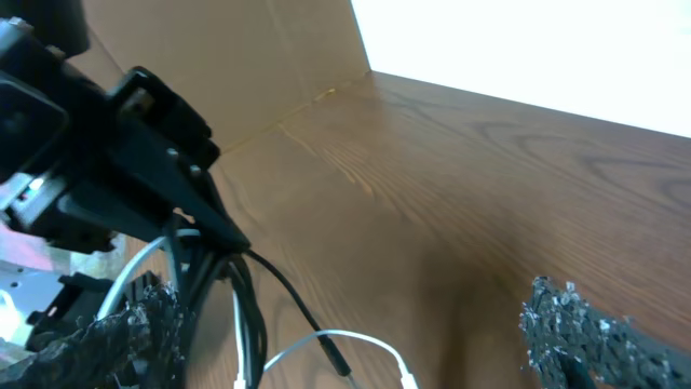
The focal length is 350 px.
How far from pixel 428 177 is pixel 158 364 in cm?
54.1

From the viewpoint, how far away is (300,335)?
436 mm

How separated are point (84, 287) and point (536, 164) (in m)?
0.612

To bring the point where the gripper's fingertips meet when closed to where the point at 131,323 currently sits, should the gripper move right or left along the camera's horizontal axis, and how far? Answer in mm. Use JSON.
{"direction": "left", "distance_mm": 46}

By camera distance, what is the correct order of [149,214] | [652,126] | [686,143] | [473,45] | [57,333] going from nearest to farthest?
[149,214] → [57,333] → [686,143] → [652,126] → [473,45]

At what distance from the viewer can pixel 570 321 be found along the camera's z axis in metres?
0.075

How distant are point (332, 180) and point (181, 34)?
0.515m

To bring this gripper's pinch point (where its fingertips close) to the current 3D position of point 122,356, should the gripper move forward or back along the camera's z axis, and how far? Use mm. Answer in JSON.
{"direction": "back", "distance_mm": 21}

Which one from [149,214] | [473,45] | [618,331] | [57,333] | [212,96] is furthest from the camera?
[212,96]

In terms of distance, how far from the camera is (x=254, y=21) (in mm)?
874

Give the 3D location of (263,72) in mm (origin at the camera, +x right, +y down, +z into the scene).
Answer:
(-210, -321, 937)

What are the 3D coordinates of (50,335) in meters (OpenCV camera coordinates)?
(-0.286, 0.140, 0.340)

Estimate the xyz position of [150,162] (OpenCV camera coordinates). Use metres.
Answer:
(-0.090, -0.014, 0.164)

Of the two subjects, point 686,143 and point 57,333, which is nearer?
point 57,333

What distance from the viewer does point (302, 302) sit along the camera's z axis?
47.3 centimetres

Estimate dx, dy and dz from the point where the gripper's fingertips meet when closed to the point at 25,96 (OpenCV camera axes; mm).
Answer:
(-122, -72, 39)

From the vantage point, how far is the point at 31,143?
146mm

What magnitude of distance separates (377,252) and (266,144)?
1.734 feet

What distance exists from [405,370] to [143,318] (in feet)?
1.109

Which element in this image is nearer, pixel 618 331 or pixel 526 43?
pixel 618 331

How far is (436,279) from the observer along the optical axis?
1.419ft

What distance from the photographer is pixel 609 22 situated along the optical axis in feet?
1.549

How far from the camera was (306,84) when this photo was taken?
3.298 feet

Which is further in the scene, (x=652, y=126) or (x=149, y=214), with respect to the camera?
(x=652, y=126)

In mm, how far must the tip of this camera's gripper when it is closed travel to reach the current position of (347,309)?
366

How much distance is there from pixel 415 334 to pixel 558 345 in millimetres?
332

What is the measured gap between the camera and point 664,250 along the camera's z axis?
366 millimetres
